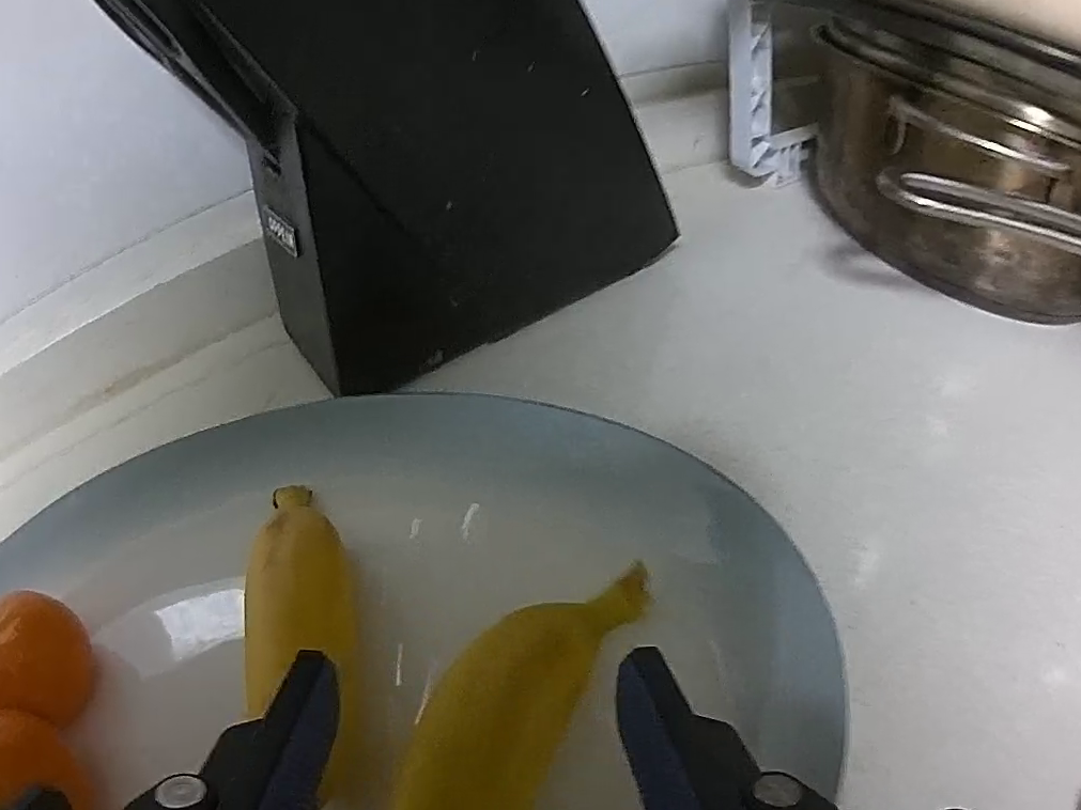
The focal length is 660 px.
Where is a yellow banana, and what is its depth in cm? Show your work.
Location: (493, 722)
Opposite edges: (424, 704), (549, 768)
Span in the image = √((549 - 424)² + (768 - 704)²) = 140 px
Physical span ≈ 3.1 cm
Distance from the camera = focal length × physical span / span in the image = 660 × 3.1 / 140 = 14.6 cm
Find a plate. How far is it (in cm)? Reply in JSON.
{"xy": [468, 510], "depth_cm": 20.3}
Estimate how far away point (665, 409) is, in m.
0.227
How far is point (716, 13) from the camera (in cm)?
29.4
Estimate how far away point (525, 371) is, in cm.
25.3
